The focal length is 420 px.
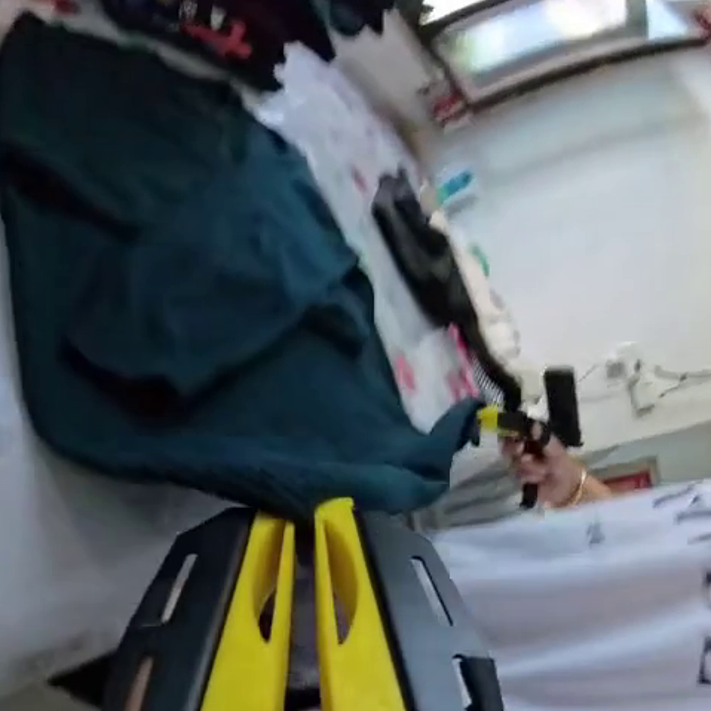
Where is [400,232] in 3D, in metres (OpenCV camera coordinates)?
(0.111, -0.308, 1.048)

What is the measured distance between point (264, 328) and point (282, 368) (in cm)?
4.5

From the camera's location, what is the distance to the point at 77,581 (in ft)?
0.591

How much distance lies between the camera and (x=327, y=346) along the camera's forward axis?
1.773 ft

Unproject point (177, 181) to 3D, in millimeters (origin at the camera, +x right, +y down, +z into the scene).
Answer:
(-178, -195, 416)

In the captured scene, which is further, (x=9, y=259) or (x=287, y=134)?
(x=287, y=134)

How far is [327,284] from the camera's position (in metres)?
0.570

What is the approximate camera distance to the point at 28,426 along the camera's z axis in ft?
0.647

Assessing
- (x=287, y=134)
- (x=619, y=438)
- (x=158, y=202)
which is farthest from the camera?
(x=619, y=438)

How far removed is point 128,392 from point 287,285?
251mm

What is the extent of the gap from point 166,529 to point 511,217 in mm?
2560

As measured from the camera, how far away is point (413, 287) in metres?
1.054

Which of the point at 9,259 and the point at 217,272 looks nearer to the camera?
the point at 9,259

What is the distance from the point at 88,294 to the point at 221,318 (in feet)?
0.427

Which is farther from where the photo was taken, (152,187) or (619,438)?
(619,438)

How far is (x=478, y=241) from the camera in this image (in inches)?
98.03

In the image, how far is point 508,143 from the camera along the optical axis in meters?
2.370

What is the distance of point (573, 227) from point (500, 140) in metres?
0.678

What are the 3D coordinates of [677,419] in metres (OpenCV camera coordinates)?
(1.714, 0.195, 1.872)

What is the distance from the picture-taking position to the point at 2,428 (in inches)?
7.22

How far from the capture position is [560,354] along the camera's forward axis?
2.225 meters

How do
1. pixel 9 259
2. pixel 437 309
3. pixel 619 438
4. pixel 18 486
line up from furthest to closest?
pixel 619 438, pixel 437 309, pixel 9 259, pixel 18 486

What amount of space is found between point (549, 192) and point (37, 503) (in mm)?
2668
